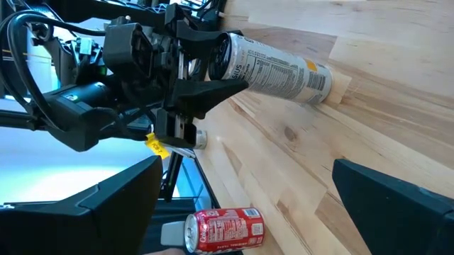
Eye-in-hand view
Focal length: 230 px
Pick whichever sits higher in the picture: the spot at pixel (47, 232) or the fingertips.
the fingertips
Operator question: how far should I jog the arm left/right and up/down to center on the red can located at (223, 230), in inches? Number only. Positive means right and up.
(-0.9, -8.3)
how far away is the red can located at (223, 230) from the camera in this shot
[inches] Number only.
13.7
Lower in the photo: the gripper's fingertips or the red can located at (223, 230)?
the red can located at (223, 230)
